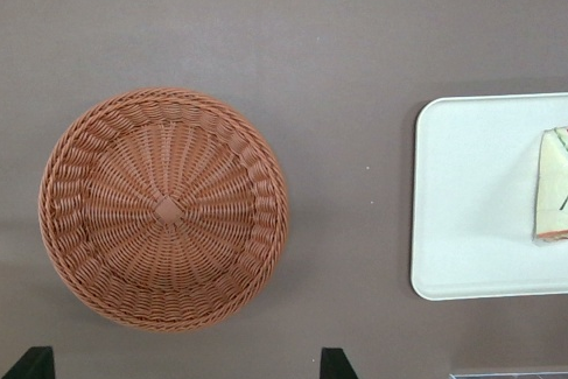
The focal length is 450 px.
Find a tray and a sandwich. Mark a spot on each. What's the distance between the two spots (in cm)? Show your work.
Tray: pixel (465, 192), depth: about 58.6 cm
Sandwich: pixel (563, 183), depth: about 54.8 cm
Offset in the image plane: about 10.0 cm
Depth offset = 58.6 - 54.8 = 3.8 cm
Straight-line distance = sqrt(offset in the image plane^2 + depth offset^2) = sqrt(10.0^2 + 3.8^2) = 10.7 cm
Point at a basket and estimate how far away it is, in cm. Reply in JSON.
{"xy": [163, 208], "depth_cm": 57.5}
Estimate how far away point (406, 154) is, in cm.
57.7
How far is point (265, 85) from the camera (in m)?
0.558
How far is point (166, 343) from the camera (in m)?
0.622
